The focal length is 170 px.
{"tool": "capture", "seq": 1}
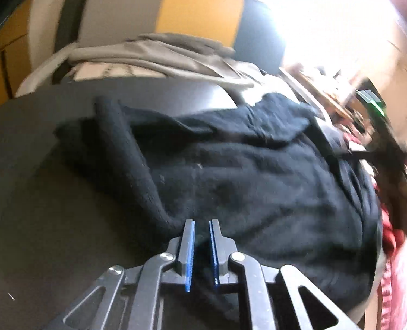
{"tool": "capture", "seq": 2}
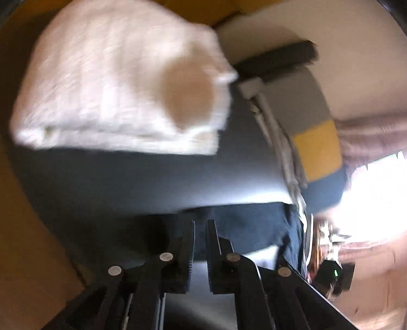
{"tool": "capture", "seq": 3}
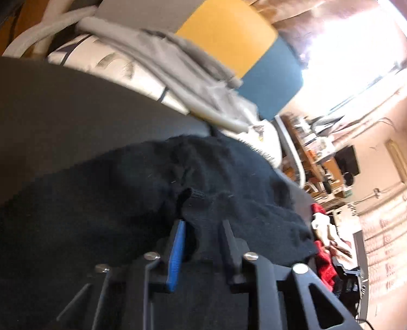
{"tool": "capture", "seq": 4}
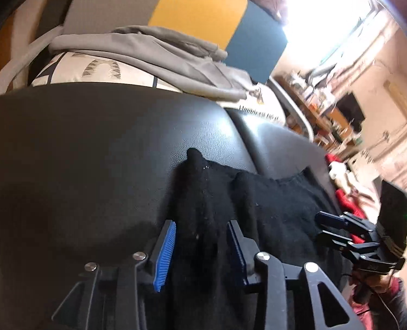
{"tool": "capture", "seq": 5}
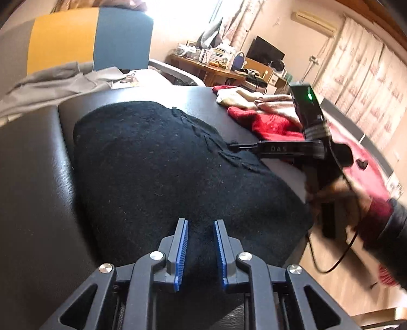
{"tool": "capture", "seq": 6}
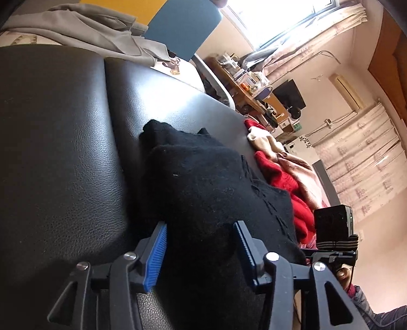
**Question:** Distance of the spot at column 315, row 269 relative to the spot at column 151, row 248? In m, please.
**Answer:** Close to 0.09 meters.

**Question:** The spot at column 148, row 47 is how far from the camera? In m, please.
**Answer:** Maybe 0.53 meters.

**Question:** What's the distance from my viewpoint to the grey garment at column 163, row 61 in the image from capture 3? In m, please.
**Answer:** Estimated at 0.43 meters.

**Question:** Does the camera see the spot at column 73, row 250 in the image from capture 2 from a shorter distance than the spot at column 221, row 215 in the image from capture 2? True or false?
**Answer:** true

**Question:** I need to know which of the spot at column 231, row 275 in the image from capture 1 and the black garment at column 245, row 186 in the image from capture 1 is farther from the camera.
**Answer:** The black garment at column 245, row 186 in the image from capture 1 is the farther one.

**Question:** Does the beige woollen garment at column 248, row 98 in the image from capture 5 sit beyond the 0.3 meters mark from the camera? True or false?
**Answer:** true

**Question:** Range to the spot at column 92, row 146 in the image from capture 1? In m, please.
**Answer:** Its depth is about 0.13 meters.

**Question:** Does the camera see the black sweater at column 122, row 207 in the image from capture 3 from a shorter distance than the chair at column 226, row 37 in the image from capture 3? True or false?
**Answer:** true

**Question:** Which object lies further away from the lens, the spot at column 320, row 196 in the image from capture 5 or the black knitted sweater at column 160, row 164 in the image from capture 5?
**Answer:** The spot at column 320, row 196 in the image from capture 5 is deeper.

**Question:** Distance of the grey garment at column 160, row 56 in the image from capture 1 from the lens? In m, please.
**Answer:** Roughly 0.50 meters from the viewpoint.

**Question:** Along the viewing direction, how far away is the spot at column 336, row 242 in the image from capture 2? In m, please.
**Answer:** Estimated at 1.36 meters.

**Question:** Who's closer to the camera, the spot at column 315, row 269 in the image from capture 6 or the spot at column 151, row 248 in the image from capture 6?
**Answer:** Looks like the spot at column 315, row 269 in the image from capture 6.

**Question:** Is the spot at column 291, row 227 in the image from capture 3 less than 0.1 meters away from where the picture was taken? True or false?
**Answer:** false

